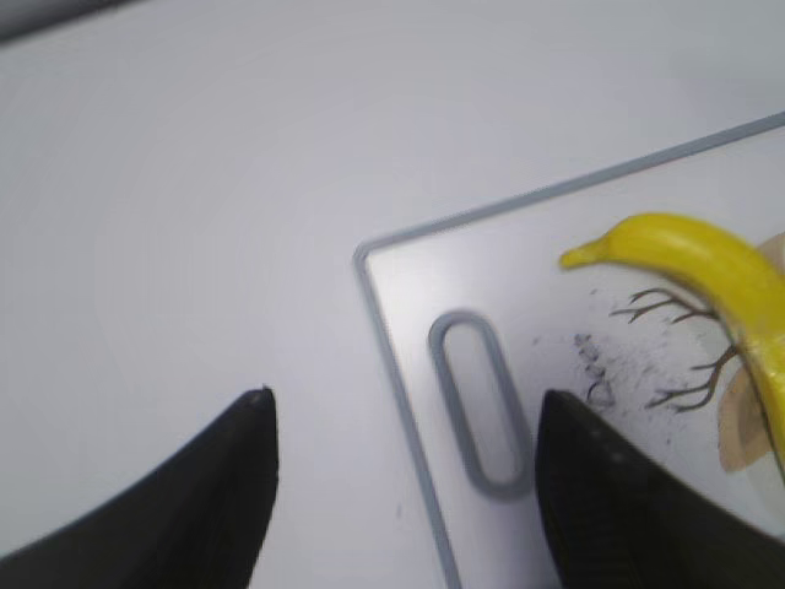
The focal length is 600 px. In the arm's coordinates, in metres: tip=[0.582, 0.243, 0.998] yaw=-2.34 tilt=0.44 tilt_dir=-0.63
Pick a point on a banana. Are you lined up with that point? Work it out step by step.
Banana: pixel (677, 246)
Where the gripper would land: (426, 363)
Error right in the image: about 0.130 m
Error up in the image: about 0.064 m
Image right, in the arm's axes = (cos(yaw), sin(yaw)) = (cos(-2.34), sin(-2.34)) = (-0.696, -0.718)
Image up, in the arm's axes = (-sin(yaw), cos(yaw)) = (0.718, -0.696)
Move = error right * image right + error up * image up = 0.130 * (-0.696, -0.718) + 0.064 * (0.718, -0.696) = (-0.045, -0.138) m
Goal = tip + move = (0.582, 0.243) + (-0.045, -0.138) = (0.537, 0.105) m
Length of the move = sqrt((-0.045)^2 + (-0.138)^2) = 0.145 m
Lined up (within 0.02 m)? 0.145 >= 0.02, so no
